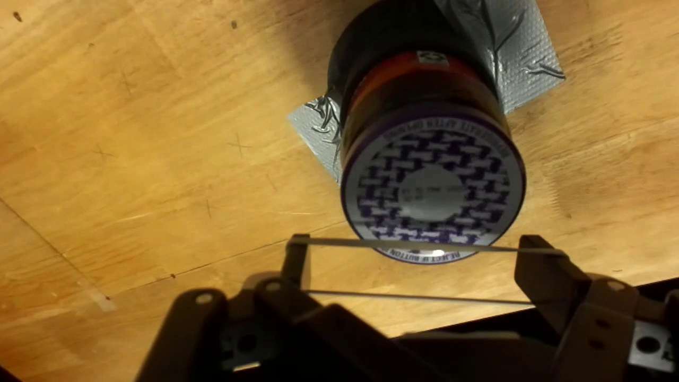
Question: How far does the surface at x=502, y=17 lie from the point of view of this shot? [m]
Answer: Around 0.225 m.

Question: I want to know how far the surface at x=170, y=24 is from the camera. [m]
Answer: About 0.250 m from the camera.

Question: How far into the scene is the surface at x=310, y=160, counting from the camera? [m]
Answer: Its depth is about 0.293 m.

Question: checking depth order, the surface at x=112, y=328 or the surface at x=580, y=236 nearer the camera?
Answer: The surface at x=580, y=236 is the nearer one.

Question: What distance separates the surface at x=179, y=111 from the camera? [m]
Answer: I'd estimate 0.282 m.

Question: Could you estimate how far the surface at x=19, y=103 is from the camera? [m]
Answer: Approximately 0.291 m.

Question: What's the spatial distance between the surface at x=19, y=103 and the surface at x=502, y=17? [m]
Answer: My estimate is 0.341 m.

